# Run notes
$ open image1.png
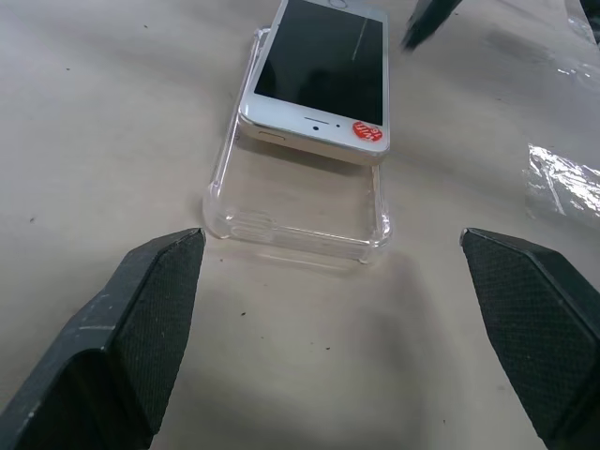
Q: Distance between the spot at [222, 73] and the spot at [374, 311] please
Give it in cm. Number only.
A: 11
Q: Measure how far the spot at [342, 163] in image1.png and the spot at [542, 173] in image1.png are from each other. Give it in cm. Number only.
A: 9
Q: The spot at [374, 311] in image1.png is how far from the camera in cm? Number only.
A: 11
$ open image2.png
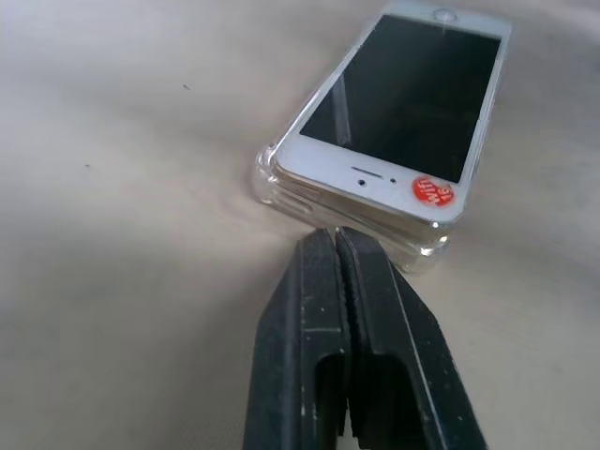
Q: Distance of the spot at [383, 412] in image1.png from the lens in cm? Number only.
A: 10
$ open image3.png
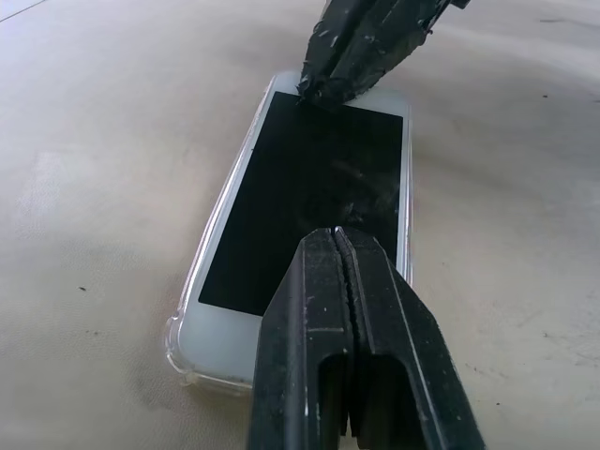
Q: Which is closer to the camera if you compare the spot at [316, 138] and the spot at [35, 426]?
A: spot at [35, 426]
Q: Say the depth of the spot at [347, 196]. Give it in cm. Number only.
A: 12
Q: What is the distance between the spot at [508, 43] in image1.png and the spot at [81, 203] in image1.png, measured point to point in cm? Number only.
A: 28
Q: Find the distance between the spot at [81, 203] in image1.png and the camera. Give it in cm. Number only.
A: 11
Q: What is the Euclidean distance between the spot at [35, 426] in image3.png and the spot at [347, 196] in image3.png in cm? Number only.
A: 10
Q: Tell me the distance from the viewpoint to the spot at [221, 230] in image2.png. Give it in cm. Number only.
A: 11
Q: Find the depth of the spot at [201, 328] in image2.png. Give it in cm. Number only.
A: 9
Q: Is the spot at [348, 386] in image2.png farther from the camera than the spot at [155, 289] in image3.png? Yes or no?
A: no
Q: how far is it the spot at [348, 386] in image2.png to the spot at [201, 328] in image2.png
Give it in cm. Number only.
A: 4
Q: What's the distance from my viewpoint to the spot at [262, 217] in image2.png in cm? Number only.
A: 11
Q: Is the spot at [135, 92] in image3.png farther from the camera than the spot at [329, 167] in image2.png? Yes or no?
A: yes
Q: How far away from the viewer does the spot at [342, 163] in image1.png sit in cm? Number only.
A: 14
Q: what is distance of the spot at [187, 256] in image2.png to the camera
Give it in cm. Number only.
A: 10
